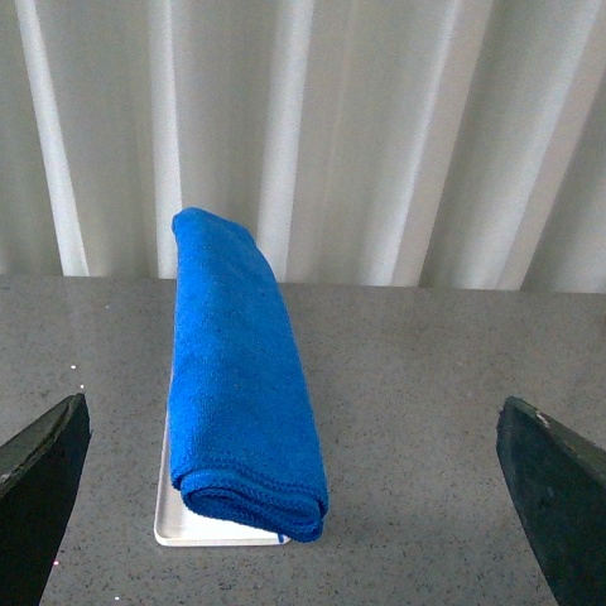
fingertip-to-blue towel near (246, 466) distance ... 0.19 m.
